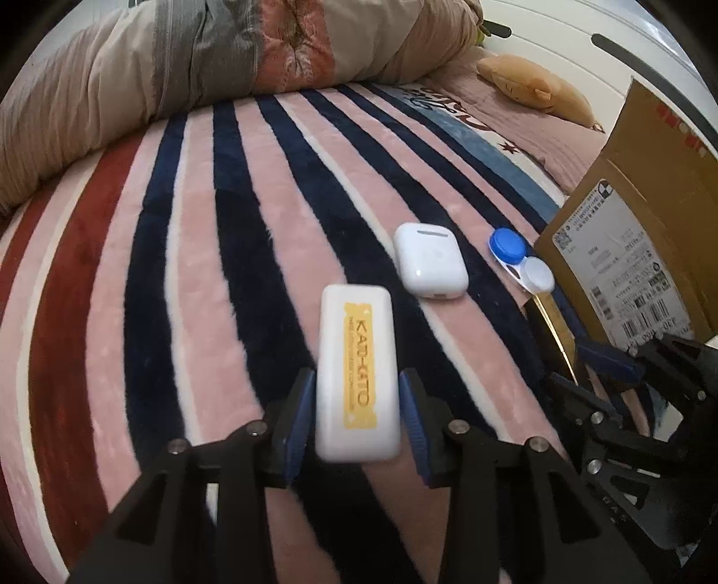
[request] Work out how far the yellow label is from the camera's viewpoint.
[reply] 11.1 centimeters.
[request] 60 centimeters — is the point at (560, 183) closer than that to the camera?
[reply] Yes.
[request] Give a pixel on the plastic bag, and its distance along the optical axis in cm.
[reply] I can't see the plastic bag here.
[request] what is distance of the point at (463, 494) to the camera
[reply] 5.0 centimeters.
[request] Point to a striped blanket.
[reply] (180, 225)
[request] Point to the white earbud case, then give the depth in cm.
[reply] (429, 260), 15.3 centimeters
